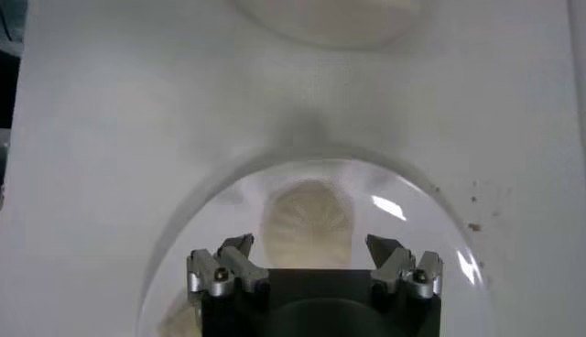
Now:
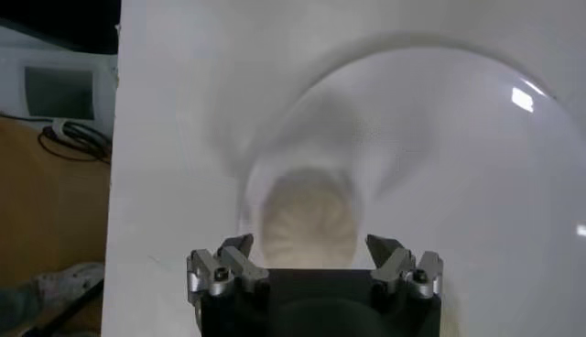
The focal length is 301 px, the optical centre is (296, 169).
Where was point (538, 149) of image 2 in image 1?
[428, 239]
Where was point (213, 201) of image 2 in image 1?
[111, 322]
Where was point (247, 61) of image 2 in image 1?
[148, 173]
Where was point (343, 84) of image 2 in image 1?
[242, 193]
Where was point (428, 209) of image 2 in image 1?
hidden
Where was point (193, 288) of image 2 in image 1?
on the gripper
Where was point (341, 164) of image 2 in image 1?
hidden
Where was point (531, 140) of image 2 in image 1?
[421, 231]
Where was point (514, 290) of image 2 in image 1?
out of view
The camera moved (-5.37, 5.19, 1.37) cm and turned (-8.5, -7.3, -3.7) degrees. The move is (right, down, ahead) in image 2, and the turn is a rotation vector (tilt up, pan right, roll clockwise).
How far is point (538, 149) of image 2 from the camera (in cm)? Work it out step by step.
In image 1: (428, 239)
Lens distortion: small
Corrected for the turn = (428, 239) rotated by (8.5, 7.3, 3.7) degrees = (469, 206)
Disparity in x = 469 - 538 = -69 px
Pixels from centre = 469 - 296 = 173 px
Depth = (focal length · move right - pixels from centre · move ahead) / disparity = (301 · (-5.37) - 173 · 1.37) / (-69) = (-1616.37 - 237.01) / (-69) = -1853.38 / (-69) = 26.9 cm
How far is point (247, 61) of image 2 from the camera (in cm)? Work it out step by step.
In image 1: (148, 173)
Lens distortion: small
Corrected for the turn = (148, 173) rotated by (8.5, 7.3, 3.7) degrees = (193, 121)
Disparity in y = 121 - 61 = 60 px
Pixels from centre = 121 - 169 = -48 px
Depth = (focal length · move down - pixels from centre · move ahead) / disparity = (301 · 5.19 - (-48) · 1.37) / 60 = (1562.19 - (-65.76)) / 60 = 1627.95 / 60 = 27.1 cm
